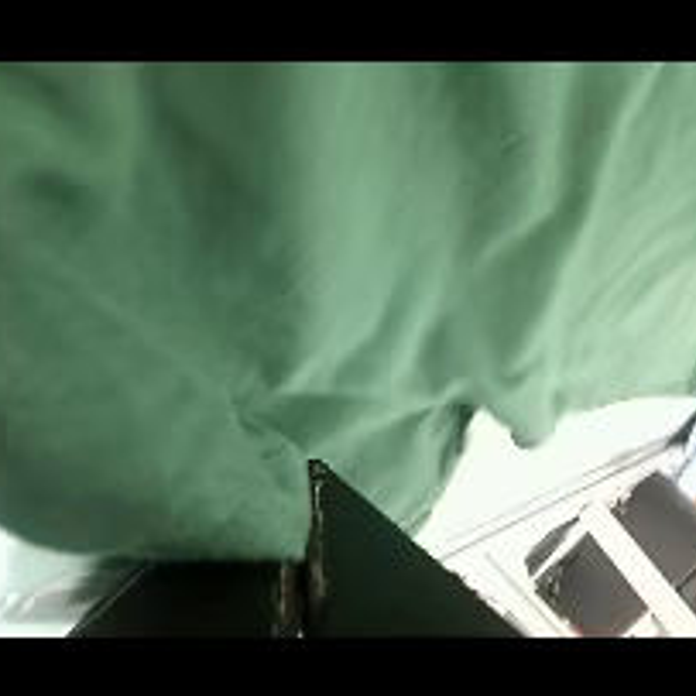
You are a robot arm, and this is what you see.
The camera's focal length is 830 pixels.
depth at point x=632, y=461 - 0.613 metres.
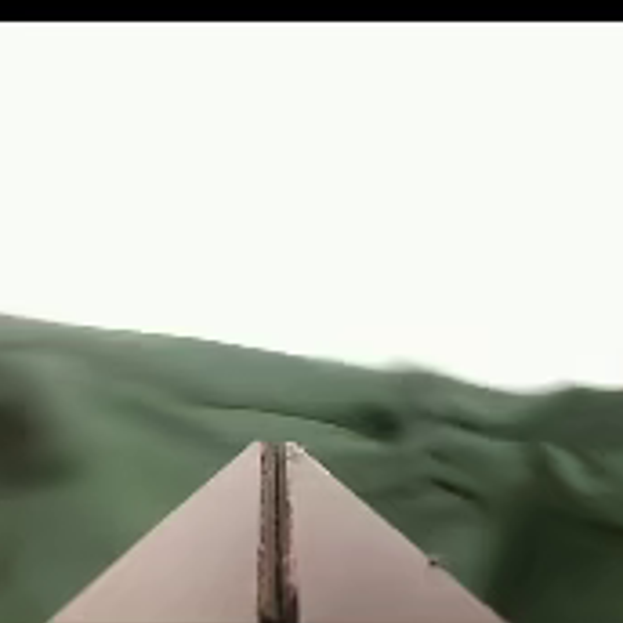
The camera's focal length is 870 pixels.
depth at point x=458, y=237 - 0.530 metres.
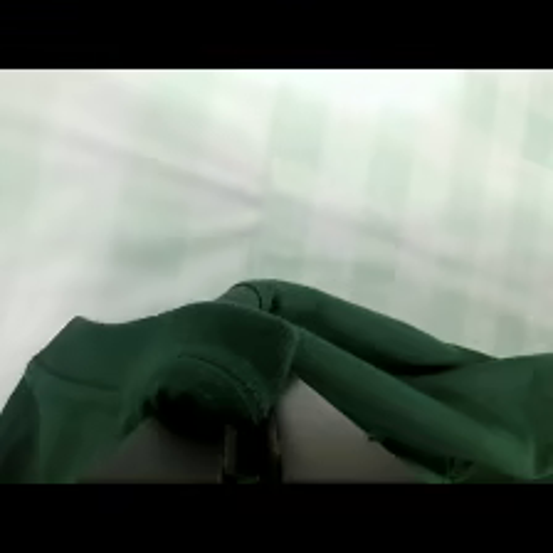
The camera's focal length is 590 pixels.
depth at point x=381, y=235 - 0.386 metres.
